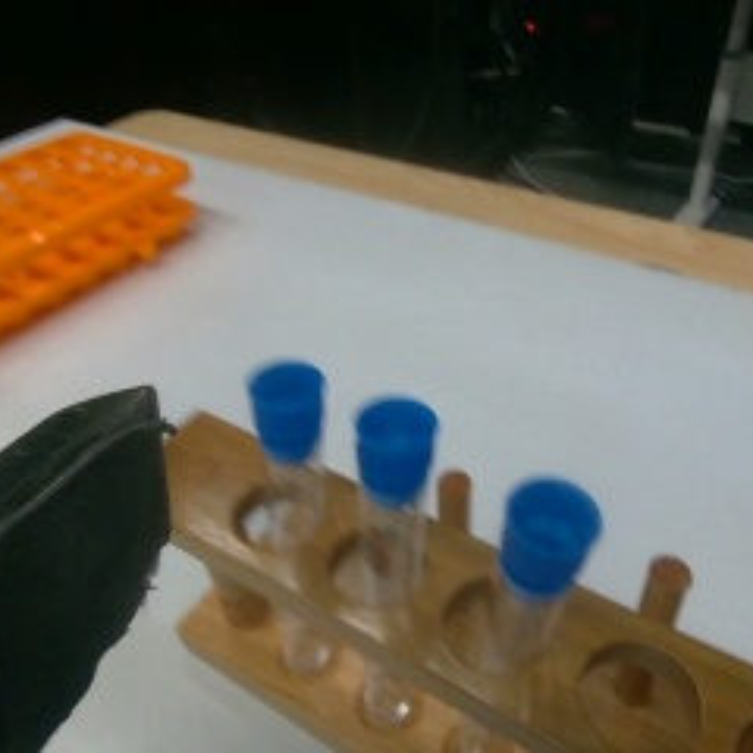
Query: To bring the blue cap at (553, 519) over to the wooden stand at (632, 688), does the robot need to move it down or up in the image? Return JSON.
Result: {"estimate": "down"}
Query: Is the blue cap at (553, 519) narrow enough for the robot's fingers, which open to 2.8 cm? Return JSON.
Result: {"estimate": true}
